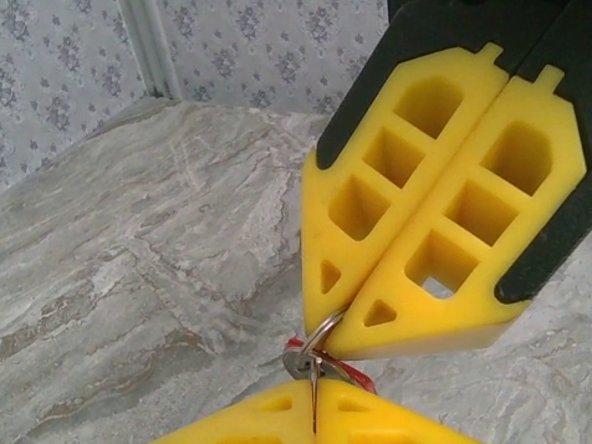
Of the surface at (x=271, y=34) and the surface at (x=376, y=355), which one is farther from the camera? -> The surface at (x=271, y=34)
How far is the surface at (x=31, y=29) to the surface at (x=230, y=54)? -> ~28 cm
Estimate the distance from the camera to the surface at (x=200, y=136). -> ~67 cm
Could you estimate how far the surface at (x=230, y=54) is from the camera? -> ~78 cm
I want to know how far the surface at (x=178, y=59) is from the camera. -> ~83 cm
